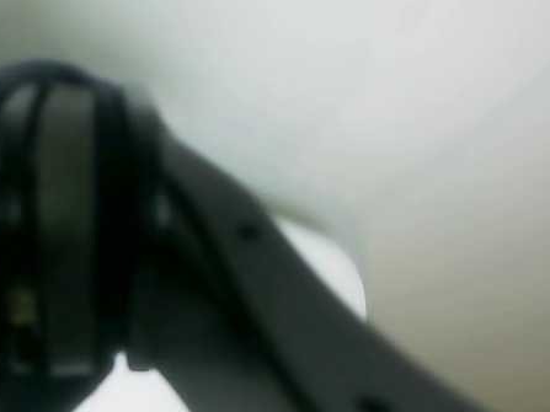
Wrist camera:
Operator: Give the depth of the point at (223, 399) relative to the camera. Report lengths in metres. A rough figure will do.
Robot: 0.08 m
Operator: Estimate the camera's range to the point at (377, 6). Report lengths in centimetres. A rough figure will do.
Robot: 53 cm
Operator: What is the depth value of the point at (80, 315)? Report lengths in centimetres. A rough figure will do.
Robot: 10 cm
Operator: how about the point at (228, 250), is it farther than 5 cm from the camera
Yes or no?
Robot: yes
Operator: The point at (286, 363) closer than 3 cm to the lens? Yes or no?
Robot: no
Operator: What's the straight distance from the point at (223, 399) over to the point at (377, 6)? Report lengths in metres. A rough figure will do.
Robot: 0.49 m
